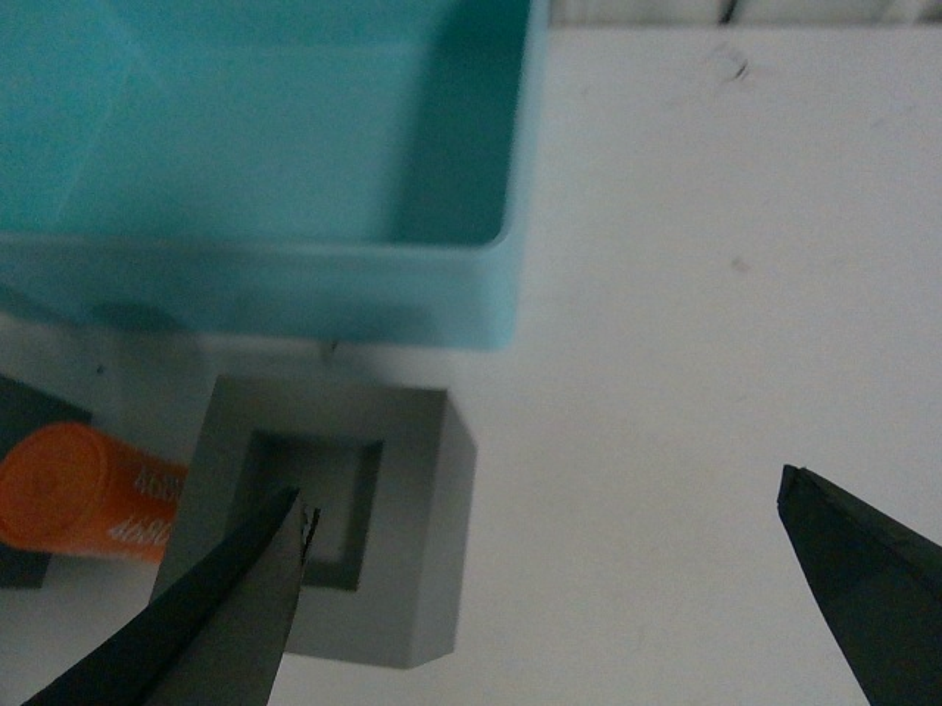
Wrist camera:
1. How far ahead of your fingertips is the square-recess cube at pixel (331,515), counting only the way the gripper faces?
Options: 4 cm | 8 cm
8 cm
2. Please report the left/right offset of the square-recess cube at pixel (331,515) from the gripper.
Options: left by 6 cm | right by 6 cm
left by 6 cm
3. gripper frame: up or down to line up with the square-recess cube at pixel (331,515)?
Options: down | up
down
